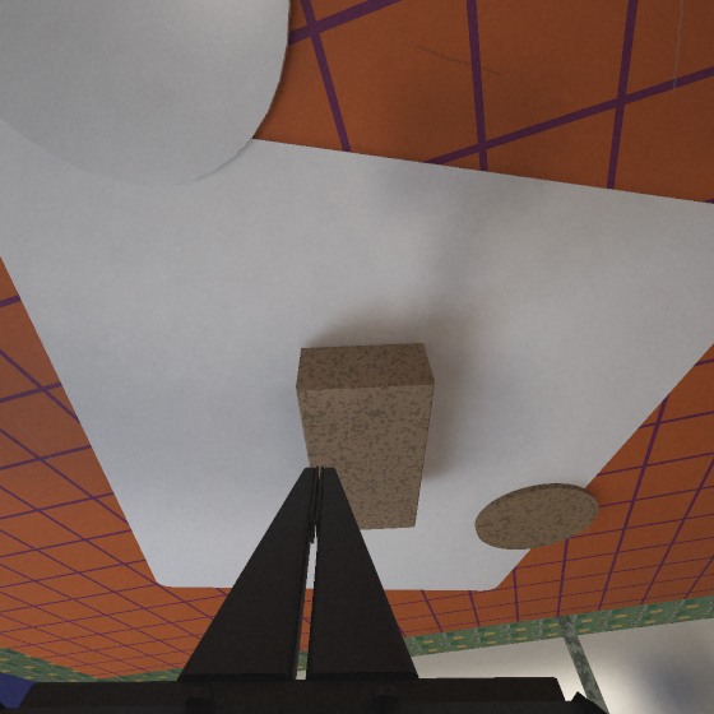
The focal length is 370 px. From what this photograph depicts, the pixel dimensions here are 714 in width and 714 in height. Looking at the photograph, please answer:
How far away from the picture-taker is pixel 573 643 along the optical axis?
191.1cm

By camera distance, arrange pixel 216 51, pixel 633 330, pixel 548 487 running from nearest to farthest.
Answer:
pixel 216 51, pixel 633 330, pixel 548 487

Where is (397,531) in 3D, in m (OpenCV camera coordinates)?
(0.031, 0.135, 0.289)

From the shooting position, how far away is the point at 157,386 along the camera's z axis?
18.8 centimetres

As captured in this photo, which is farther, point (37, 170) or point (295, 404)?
point (295, 404)

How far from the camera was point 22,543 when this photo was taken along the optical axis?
0.925 feet

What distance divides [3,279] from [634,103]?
24.2 centimetres

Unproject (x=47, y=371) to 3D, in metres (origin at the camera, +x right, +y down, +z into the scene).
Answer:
(-0.151, 0.007, 0.181)

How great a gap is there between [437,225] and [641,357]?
0.132 meters

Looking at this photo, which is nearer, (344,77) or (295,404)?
(344,77)

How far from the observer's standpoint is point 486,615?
417mm

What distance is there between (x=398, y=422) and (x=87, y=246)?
0.144 meters

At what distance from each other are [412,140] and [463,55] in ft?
0.086

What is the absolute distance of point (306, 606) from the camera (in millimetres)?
381

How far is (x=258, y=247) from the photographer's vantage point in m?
0.145

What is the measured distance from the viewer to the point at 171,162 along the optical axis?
0.122 m

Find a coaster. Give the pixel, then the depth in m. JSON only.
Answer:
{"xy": [536, 517], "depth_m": 0.275}

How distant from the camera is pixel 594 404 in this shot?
208 mm

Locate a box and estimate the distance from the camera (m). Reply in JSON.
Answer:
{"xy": [369, 425], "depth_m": 0.168}
